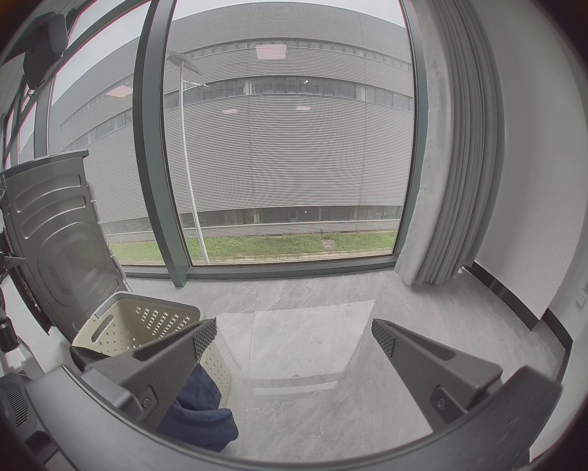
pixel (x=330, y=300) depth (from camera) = 84 centimeters
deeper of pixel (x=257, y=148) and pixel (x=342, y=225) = Pixel (x=342, y=225)
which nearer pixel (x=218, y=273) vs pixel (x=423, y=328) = Pixel (x=423, y=328)
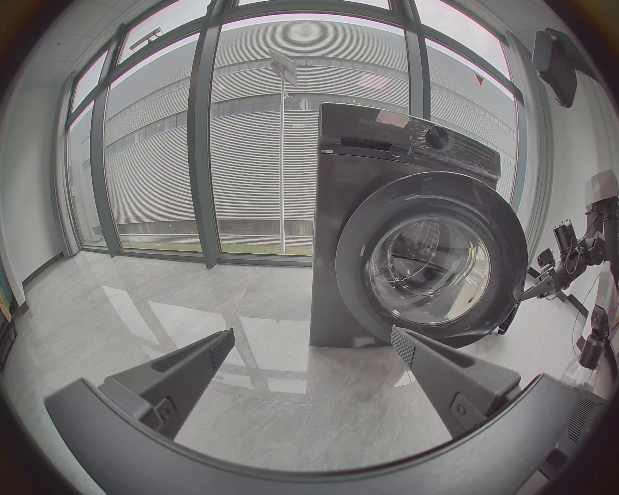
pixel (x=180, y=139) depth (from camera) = 92 centimeters
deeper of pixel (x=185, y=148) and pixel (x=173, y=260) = Pixel (x=173, y=260)
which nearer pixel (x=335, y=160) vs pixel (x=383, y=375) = Pixel (x=335, y=160)
